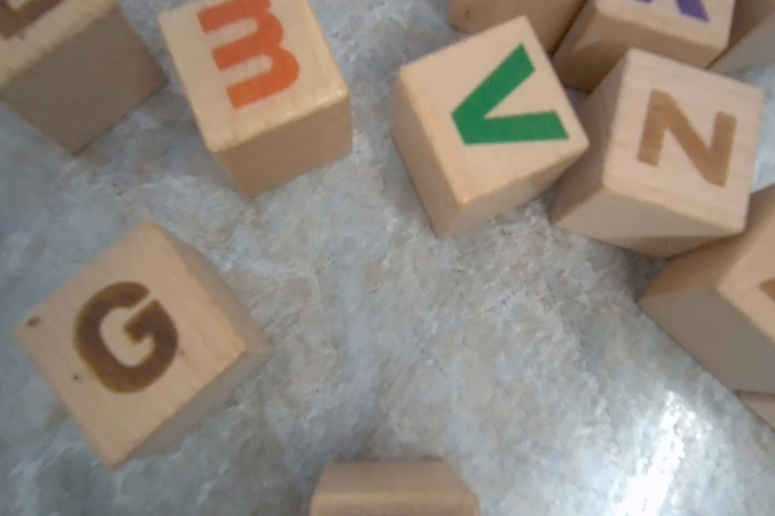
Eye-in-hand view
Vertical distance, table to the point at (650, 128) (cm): 3.0
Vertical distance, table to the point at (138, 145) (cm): 0.0
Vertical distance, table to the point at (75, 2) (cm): 2.9
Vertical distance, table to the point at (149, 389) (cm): 3.0
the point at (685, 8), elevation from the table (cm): 2.9
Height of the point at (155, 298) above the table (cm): 2.9
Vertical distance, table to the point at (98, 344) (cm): 3.0
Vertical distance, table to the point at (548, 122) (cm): 3.0
